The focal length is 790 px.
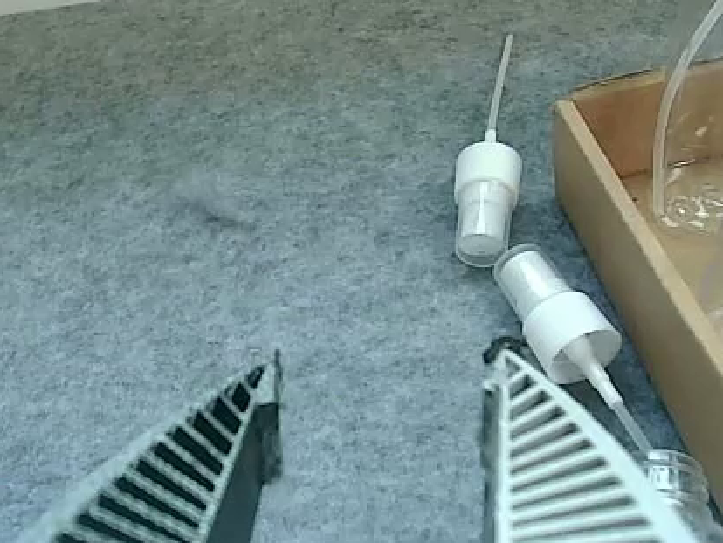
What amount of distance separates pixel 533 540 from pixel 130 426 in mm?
176

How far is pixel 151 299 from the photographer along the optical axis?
27.3cm

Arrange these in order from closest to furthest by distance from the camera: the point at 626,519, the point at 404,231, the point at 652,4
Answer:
the point at 626,519, the point at 404,231, the point at 652,4

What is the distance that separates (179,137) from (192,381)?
0.425 ft

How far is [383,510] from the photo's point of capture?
0.698 ft

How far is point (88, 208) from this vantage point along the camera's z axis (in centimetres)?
31.0

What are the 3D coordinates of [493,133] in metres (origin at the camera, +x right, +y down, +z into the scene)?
(0.049, -0.051, 0.298)

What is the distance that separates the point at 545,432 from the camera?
0.108 meters

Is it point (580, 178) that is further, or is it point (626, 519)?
point (580, 178)

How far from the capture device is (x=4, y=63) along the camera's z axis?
1.291ft

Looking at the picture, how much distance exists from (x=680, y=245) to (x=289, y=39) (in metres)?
0.205

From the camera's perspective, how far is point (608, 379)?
0.717 feet

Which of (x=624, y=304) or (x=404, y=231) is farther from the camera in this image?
(x=404, y=231)

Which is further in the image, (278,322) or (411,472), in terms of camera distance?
(278,322)

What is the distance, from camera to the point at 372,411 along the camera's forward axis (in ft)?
0.766

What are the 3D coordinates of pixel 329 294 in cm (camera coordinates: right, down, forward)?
(-1.1, 0.8, 26.6)

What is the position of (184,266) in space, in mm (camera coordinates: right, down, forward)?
(-64, -2, 282)

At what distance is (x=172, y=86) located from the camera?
36.1cm

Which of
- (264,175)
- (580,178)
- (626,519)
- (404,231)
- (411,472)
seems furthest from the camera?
(264,175)

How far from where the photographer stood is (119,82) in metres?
0.368

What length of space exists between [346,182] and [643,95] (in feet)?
0.350

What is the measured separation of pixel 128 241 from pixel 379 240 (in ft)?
0.316

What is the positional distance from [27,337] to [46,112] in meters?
0.137
